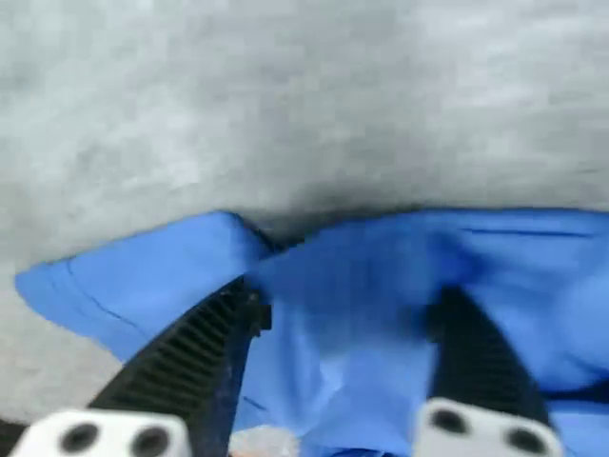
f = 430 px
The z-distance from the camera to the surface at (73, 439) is 7.4 cm.
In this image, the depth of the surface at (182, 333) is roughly 10.2 cm.
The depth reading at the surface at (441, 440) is 7.1 cm.
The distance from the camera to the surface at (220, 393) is 9.2 cm.
